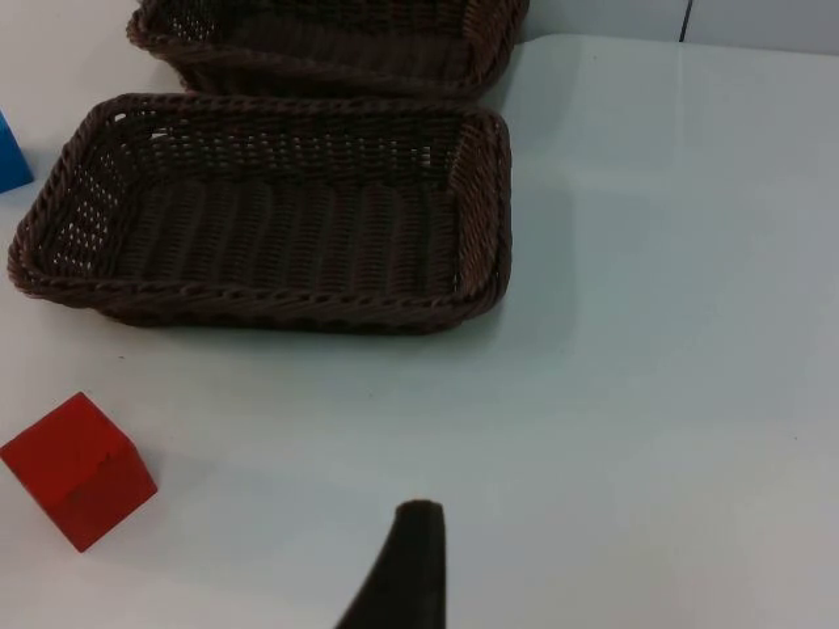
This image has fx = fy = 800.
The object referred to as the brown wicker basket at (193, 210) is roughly 29 cm long.
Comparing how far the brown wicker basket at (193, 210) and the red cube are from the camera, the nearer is the red cube.
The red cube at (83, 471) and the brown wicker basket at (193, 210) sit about 23 cm from each other.
